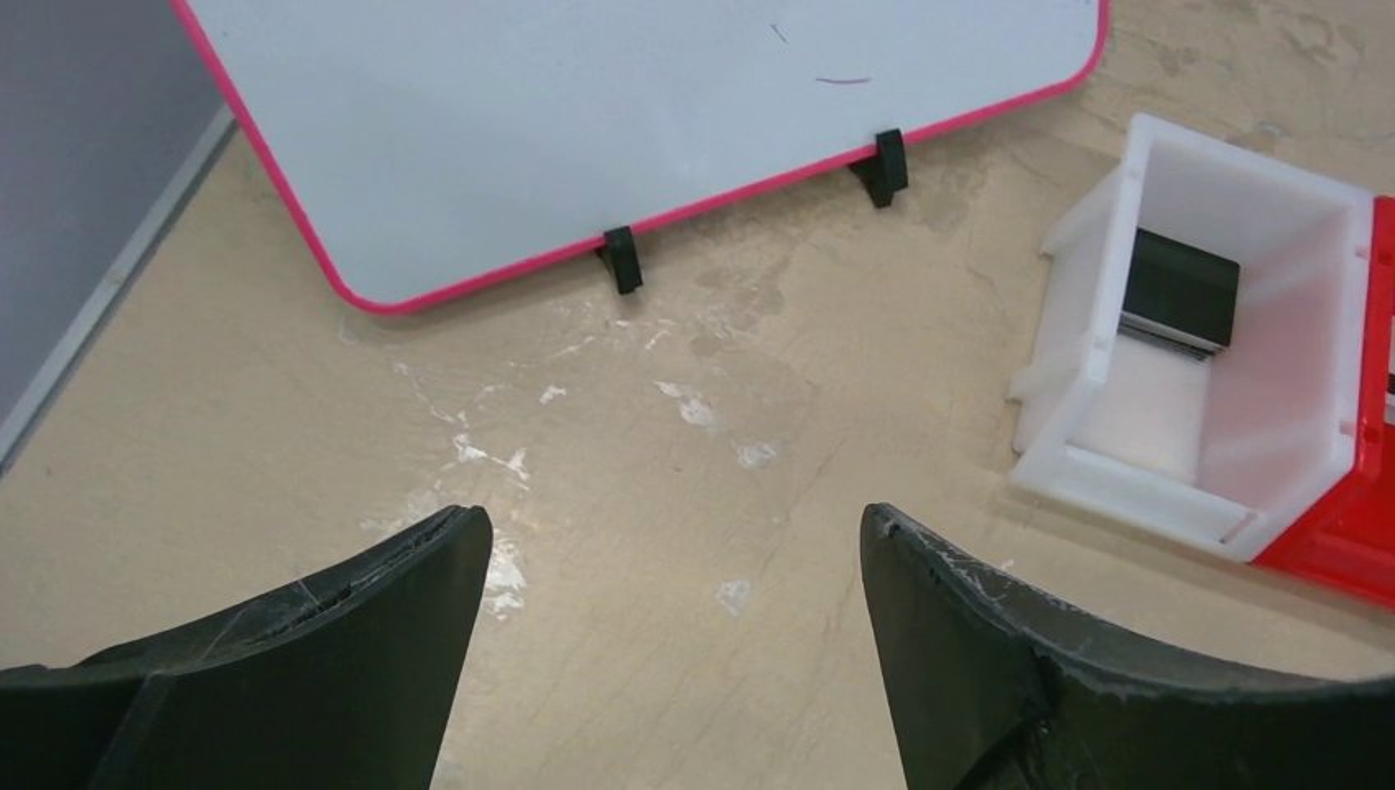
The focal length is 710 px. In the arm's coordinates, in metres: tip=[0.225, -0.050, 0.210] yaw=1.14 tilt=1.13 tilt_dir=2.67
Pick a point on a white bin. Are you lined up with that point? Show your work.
White bin: at (1183, 445)
Going straight down, the gripper lands at: (657, 576)
Error right in the image ≈ 0.278 m
Error up in the image ≈ 0.067 m
Image right, in the arm's axes = (cos(yaw), sin(yaw)) = (cos(1.14), sin(1.14)) = (0.418, 0.909)
Image up, in the arm's axes = (-sin(yaw), cos(yaw)) = (-0.909, 0.418)
Move = error right * image right + error up * image up = 0.278 * (0.418, 0.909) + 0.067 * (-0.909, 0.418) = (0.055, 0.281) m
Goal = tip + move = (0.225, -0.050) + (0.055, 0.281) = (0.280, 0.231) m
Distance to move = sqrt(0.055^2 + 0.281^2) = 0.286 m
Lined up (within 0.02 m)? 0.286 >= 0.02, so no
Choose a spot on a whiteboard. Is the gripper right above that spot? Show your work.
Whiteboard: at (477, 130)
Going straight down, the gripper lands at: (657, 576)
Error right in the image ≈ -0.085 m
Error up in the image ≈ 0.187 m
Image right, in the arm's axes = (cos(yaw), sin(yaw)) = (cos(1.14), sin(1.14)) = (0.418, 0.909)
Image up, in the arm's axes = (-sin(yaw), cos(yaw)) = (-0.909, 0.418)
Move = error right * image right + error up * image up = -0.085 * (0.418, 0.909) + 0.187 * (-0.909, 0.418) = (-0.206, 0.001) m
Goal = tip + move = (0.225, -0.050) + (-0.206, 0.001) = (0.019, -0.049) m
Distance to move = sqrt((-0.206)^2 + 0.001^2) = 0.206 m
Lined up (within 0.02 m)? 0.206 >= 0.02, so no
